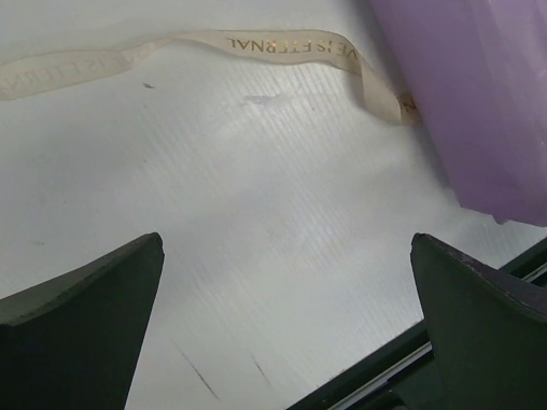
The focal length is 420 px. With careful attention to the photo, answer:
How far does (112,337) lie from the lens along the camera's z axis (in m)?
0.111

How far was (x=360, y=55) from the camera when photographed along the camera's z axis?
0.980 feet

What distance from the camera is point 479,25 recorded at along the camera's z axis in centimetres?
24.6

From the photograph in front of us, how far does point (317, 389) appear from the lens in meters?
0.351

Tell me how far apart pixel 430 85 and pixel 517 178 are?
8.7 cm

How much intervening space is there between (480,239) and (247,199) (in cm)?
20.3

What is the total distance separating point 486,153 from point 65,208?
0.289 metres

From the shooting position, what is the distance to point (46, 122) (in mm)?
276

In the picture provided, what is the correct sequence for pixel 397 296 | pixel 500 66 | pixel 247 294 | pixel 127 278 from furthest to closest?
pixel 397 296
pixel 247 294
pixel 500 66
pixel 127 278

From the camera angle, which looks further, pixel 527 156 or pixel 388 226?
pixel 388 226

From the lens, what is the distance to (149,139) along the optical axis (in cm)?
28.9

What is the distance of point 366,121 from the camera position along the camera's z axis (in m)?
0.313

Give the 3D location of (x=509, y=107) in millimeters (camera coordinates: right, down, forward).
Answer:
(150, -62, 260)

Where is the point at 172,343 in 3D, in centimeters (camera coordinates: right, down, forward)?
(-7.5, 10.4, 32.1)

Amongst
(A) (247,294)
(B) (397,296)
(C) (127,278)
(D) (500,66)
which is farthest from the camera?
(B) (397,296)

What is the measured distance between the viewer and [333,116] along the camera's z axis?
30.8 centimetres

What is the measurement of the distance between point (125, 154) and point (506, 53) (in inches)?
9.99

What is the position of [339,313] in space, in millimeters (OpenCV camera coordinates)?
(54, 87, 341)

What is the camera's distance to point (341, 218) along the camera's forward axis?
1.065 ft

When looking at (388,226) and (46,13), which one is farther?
(388,226)

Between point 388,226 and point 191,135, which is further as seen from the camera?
point 388,226

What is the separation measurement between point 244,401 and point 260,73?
0.254m

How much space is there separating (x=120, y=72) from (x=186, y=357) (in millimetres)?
211
